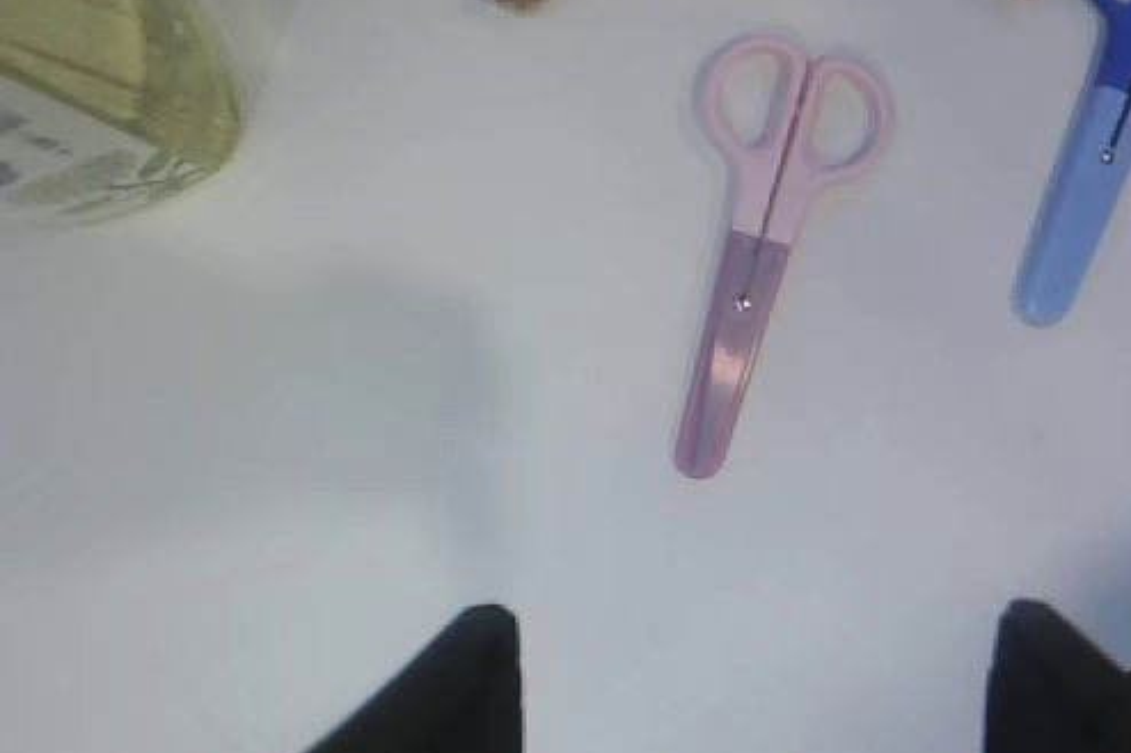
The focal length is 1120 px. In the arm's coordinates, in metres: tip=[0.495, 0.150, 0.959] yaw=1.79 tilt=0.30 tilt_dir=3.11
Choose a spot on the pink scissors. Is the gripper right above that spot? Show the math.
Pink scissors: at (756, 262)
Going straight down, the gripper lands at: (691, 442)
Gap right in the image ~ 0.017 m
Gap up in the image ~ 0.050 m
Image right, in the arm's axes = (cos(yaw), sin(yaw)) = (cos(1.79), sin(1.79)) = (-0.217, 0.976)
Image up, in the arm's axes = (-sin(yaw), cos(yaw)) = (-0.976, -0.217)
Move = gap right * image right + gap up * image up = 0.017 * (-0.217, 0.976) + 0.050 * (-0.976, -0.217) = (-0.052, 0.006) m
Goal = tip + move = (0.495, 0.150) + (-0.052, 0.006) = (0.443, 0.156) m
Distance to move = sqrt((-0.052)**2 + 0.006**2) = 0.052 m
Lined up (within 0.02 m)? 0.052 >= 0.02, so no
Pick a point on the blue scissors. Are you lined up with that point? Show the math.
Blue scissors: at (1120, 122)
Going straight down, the gripper lands at: (691, 442)
Gap right in the image ~ 0.119 m
Gap up in the image ~ 0.090 m
Image right, in the arm's axes = (cos(yaw), sin(yaw)) = (cos(1.79), sin(1.79)) = (-0.217, 0.976)
Image up, in the arm's axes = (-sin(yaw), cos(yaw)) = (-0.976, -0.217)
Move = gap right * image right + gap up * image up = 0.119 * (-0.217, 0.976) + 0.090 * (-0.976, -0.217) = (-0.114, 0.097) m
Goal = tip + move = (0.495, 0.150) + (-0.114, 0.097) = (0.381, 0.247) m
Distance to move = sqrt((-0.114)**2 + 0.097**2) = 0.150 m
Lined up (within 0.02 m)? 0.150 >= 0.02, so no
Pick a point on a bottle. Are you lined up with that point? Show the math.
Bottle: at (95, 53)
Going straight down, the gripper lands at: (691, 442)
Gap right in the image ~ -0.117 m
Gap up in the image ~ 0.086 m
Image right, in the arm's axes = (cos(yaw), sin(yaw)) = (cos(1.79), sin(1.79)) = (-0.217, 0.976)
Image up, in the arm's axes = (-sin(yaw), cos(yaw)) = (-0.976, -0.217)
Move = gap right * image right + gap up * image up = -0.117 * (-0.217, 0.976) + 0.086 * (-0.976, -0.217) = (-0.059, -0.133) m
Goal = tip + move = (0.495, 0.150) + (-0.059, -0.133) = (0.436, 0.017) m
Distance to move = sqrt((-0.059)**2 + (-0.133)**2) = 0.145 m
Lined up (within 0.02 m)? 0.145 >= 0.02, so no
